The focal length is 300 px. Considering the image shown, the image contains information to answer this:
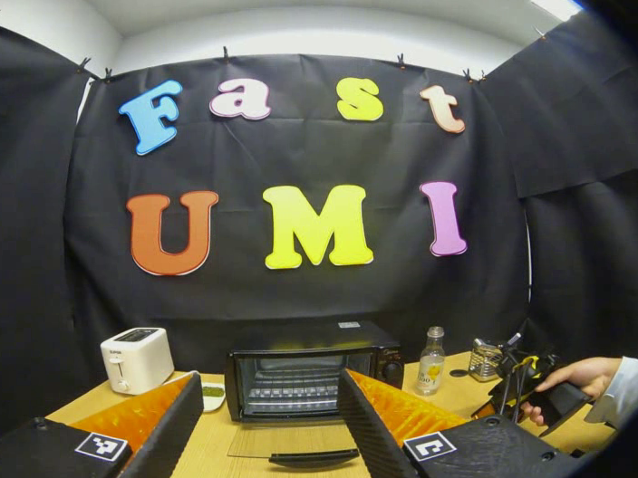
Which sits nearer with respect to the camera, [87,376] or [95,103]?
[87,376]

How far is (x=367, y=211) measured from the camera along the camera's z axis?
92.2 cm

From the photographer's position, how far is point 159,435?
0.067 m

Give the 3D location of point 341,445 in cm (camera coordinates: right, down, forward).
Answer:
(6.1, 42.4, 40.1)

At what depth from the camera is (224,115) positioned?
35.11 inches

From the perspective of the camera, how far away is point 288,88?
948mm

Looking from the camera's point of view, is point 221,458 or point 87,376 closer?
point 221,458

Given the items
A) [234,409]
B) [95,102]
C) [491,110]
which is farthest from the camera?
[491,110]

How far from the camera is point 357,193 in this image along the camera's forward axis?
93.3cm

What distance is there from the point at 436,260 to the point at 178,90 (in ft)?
3.769

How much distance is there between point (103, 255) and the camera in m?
0.732

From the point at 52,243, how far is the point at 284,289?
763 mm

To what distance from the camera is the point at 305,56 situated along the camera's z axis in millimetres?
971

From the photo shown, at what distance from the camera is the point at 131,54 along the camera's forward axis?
3.036ft

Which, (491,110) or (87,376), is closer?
(87,376)

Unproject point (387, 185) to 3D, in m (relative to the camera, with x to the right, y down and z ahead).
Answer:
(0.230, -0.202, 0.928)

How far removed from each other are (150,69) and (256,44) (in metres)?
0.466

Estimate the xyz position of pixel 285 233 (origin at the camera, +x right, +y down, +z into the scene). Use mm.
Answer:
(-101, -21, 884)

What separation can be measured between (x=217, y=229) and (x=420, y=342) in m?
0.777

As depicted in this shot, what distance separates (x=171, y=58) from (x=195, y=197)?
0.829 metres

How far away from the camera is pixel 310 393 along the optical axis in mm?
554

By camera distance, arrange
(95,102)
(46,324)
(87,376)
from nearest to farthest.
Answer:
(46,324) < (87,376) < (95,102)

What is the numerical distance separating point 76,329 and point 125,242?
1.262 ft
